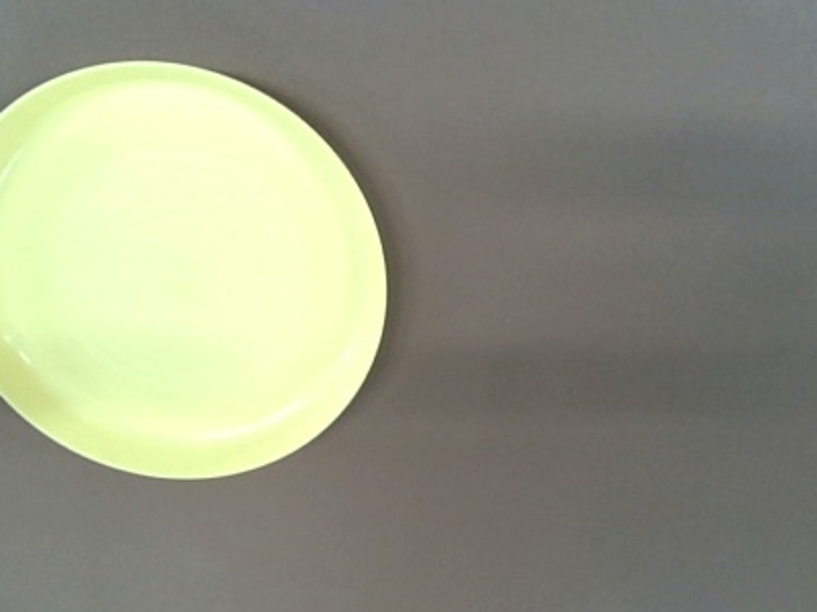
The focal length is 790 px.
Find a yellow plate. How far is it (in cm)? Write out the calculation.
Location: (165, 261)
Edge pixels: (163, 64), (163, 476)
Span in the image = 476 - 64 = 412 px
Actual span ≈ 18.5 cm
Distance = focal length * actual span / span in the image = 790 * 18.5 / 412 = 35.5 cm
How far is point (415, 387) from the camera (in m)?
0.38
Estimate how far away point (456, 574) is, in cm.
42.7
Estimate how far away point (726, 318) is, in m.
0.37
